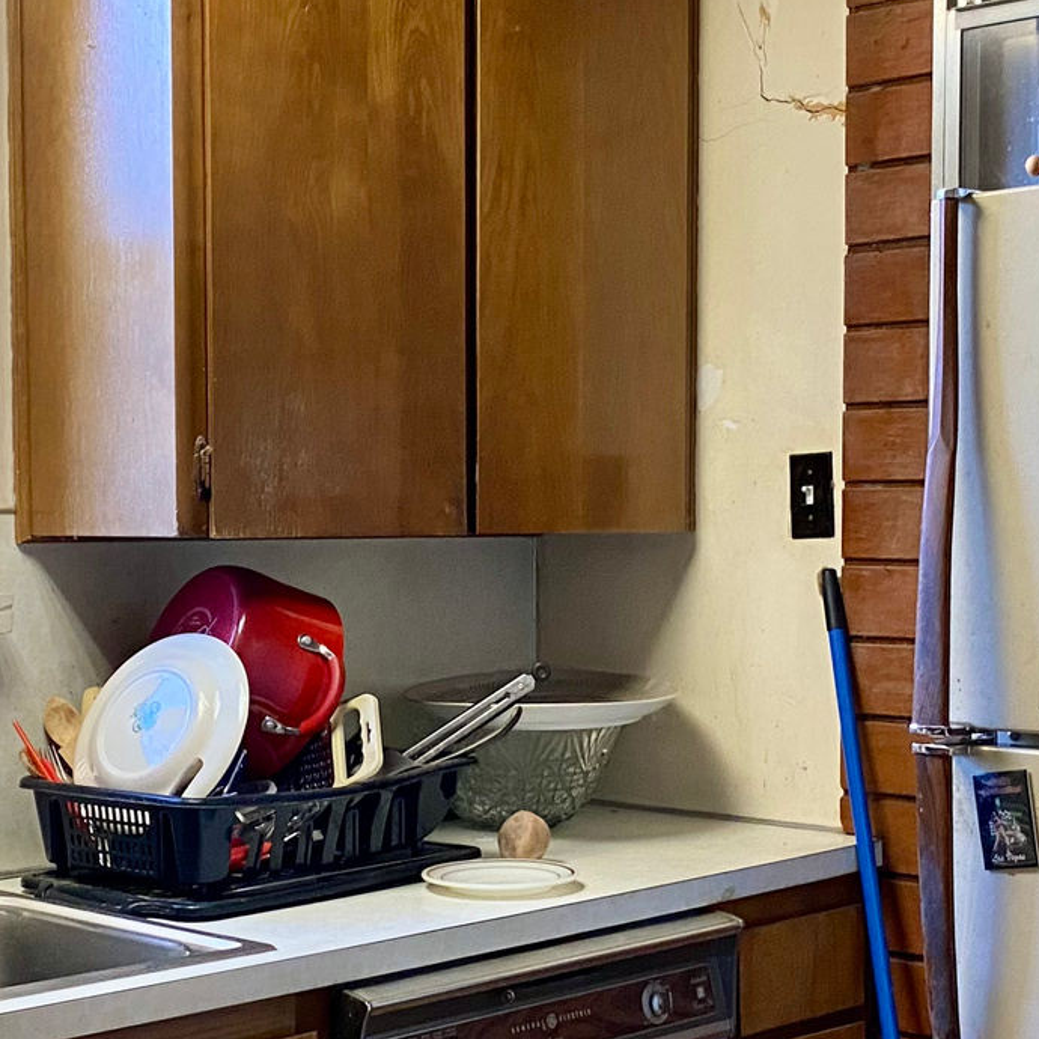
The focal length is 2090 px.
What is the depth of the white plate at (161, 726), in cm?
240.2
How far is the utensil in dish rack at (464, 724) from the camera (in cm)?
256.1
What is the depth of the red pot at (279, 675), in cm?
249.6
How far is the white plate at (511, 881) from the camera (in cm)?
237.5
